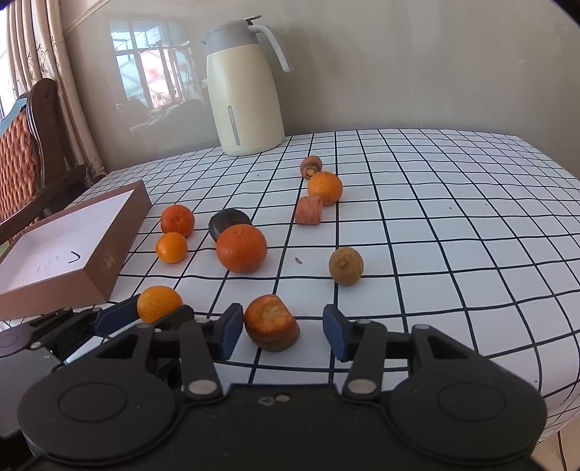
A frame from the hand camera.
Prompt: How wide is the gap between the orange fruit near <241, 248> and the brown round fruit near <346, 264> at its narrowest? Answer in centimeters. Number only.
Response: 5.2

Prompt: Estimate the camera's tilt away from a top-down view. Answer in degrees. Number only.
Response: 55

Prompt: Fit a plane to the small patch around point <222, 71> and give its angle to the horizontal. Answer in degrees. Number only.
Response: 82

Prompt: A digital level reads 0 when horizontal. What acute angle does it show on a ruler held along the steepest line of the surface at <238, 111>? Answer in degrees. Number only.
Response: 84

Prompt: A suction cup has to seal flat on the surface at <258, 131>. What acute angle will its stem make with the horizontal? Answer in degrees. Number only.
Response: 1

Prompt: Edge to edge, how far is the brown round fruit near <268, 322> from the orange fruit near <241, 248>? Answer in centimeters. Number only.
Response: 5.6

